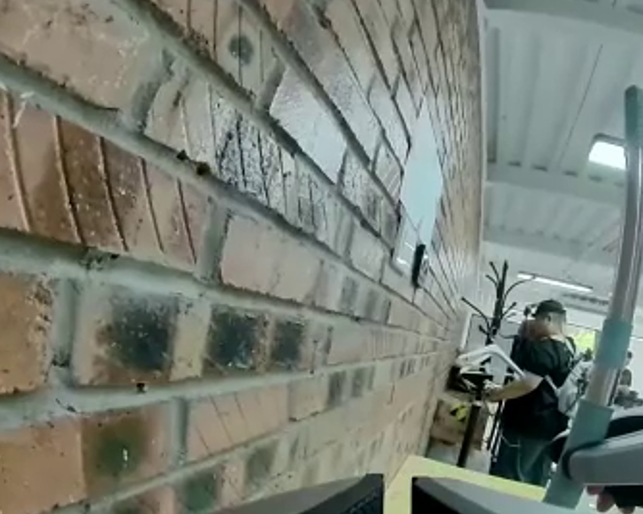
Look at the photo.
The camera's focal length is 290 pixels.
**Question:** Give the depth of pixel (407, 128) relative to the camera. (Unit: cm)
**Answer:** 46.5

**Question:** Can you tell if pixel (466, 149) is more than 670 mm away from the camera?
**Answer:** yes

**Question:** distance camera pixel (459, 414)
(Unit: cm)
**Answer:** 174.0

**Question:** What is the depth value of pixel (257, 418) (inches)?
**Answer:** 9.0

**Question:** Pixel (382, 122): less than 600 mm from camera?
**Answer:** yes

